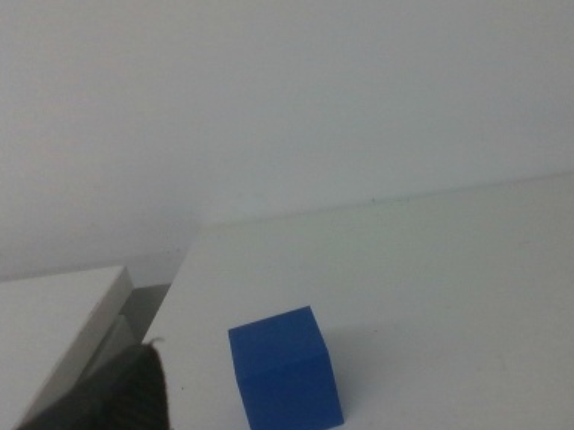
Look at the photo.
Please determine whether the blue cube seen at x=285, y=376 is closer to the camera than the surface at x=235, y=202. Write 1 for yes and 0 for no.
1
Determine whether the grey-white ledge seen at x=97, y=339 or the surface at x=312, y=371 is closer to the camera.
surface at x=312, y=371
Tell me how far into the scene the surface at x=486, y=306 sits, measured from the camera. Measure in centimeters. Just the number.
45.3
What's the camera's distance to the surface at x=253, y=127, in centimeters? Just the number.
62.6
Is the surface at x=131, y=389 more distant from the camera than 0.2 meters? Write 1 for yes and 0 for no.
0
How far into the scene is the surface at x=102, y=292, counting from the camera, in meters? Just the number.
0.603
